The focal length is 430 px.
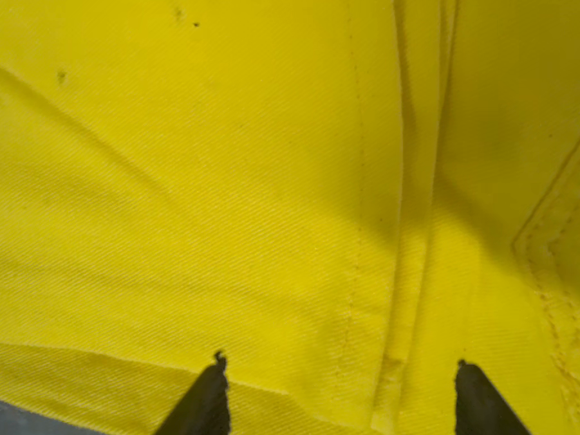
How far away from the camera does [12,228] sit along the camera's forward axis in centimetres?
17.5

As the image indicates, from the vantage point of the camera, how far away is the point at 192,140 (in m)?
0.140

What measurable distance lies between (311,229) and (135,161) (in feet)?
0.205

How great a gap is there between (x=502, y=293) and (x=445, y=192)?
35mm

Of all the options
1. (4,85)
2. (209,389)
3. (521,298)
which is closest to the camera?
(209,389)

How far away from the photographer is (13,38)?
0.150m

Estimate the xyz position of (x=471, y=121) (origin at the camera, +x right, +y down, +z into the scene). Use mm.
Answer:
(52, -26, 116)

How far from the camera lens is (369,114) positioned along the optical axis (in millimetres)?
122

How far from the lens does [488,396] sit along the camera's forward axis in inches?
3.24

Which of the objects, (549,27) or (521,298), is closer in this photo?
(549,27)

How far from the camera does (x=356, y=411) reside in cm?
16.0

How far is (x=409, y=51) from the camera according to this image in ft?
0.363

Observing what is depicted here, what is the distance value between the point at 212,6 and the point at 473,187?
92 mm

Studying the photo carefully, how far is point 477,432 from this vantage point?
82 mm

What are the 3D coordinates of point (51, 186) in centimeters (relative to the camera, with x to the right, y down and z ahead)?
(-8.3, -1.2, 16.4)

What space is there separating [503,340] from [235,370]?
0.302 ft

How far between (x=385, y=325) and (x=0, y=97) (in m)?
0.152

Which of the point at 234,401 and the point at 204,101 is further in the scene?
the point at 234,401

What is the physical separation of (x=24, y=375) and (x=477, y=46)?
20.6 cm

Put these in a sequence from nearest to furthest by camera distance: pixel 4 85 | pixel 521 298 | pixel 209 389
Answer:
pixel 209 389 → pixel 521 298 → pixel 4 85

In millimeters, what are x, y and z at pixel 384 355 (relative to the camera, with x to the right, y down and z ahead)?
(32, 42, 150)

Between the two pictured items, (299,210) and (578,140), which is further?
(299,210)

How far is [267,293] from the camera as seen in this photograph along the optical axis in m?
0.154
